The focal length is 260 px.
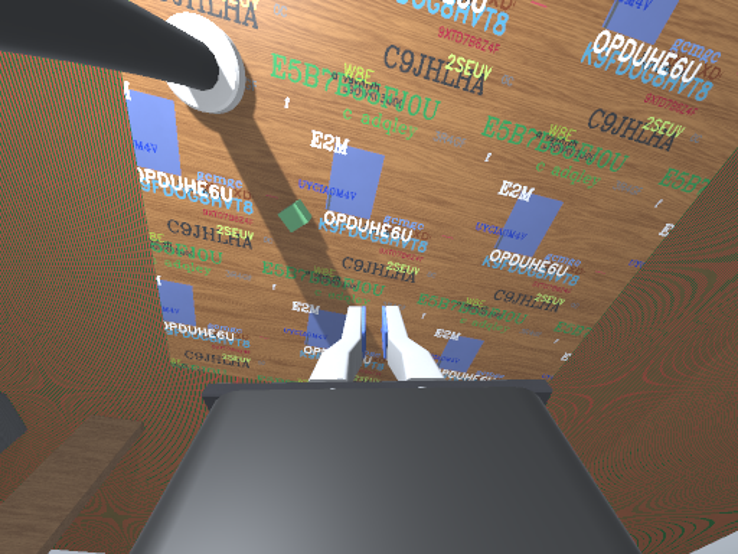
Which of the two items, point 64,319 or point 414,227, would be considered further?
point 64,319

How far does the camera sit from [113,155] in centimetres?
100.3

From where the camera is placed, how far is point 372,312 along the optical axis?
1.560 feet

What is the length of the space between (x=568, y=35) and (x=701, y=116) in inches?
8.43

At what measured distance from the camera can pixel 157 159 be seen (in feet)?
1.167

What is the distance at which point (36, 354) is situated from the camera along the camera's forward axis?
1.485m

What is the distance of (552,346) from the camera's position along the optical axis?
1.690 ft

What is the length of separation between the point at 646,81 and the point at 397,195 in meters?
0.327

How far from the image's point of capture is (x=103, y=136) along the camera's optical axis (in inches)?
38.31

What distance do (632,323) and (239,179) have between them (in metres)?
1.935

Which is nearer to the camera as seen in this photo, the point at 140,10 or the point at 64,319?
the point at 140,10

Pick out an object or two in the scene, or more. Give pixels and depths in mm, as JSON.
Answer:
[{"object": "cube", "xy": [294, 215], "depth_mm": 361}]

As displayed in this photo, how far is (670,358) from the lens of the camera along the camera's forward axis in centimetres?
150.5

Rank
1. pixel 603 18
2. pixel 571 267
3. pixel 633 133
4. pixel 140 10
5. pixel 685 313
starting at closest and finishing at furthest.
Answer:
pixel 140 10 < pixel 603 18 < pixel 633 133 < pixel 571 267 < pixel 685 313

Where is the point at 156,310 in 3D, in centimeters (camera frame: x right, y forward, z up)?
(-110.8, 134.5, -17.6)

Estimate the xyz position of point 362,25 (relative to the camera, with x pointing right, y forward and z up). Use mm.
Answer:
(-7, 291, 284)

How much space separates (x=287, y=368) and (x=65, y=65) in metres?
1.292

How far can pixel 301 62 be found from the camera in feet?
1.007
